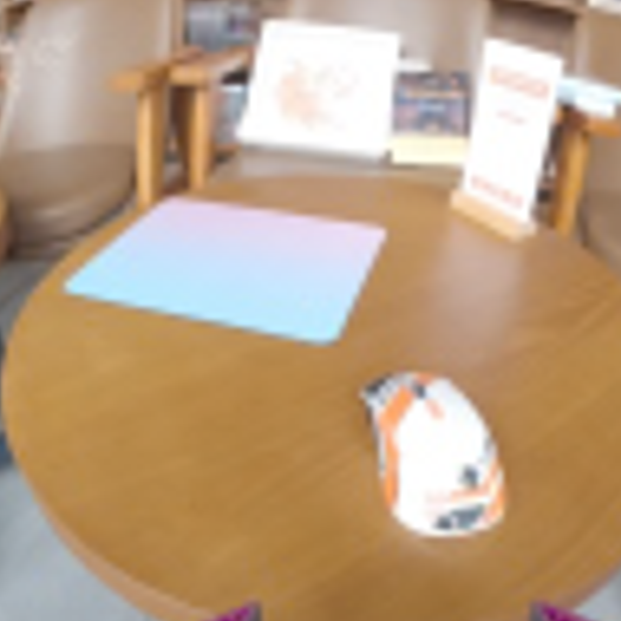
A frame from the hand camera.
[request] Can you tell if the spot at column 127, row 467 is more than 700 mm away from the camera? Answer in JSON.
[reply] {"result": false}
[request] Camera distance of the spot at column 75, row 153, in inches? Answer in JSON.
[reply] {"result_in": 45.1}
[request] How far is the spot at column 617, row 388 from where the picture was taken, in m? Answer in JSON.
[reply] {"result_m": 0.403}
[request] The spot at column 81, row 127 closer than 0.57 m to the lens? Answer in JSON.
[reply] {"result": false}
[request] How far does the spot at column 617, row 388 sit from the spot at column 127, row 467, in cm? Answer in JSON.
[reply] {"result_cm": 36.6}
